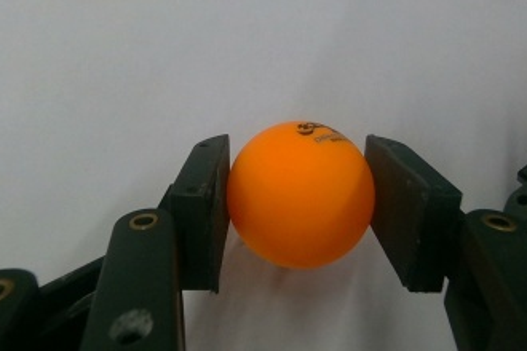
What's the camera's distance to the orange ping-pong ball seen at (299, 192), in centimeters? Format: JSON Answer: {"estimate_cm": 8}
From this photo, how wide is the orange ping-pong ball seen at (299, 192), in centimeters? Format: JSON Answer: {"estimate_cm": 4}
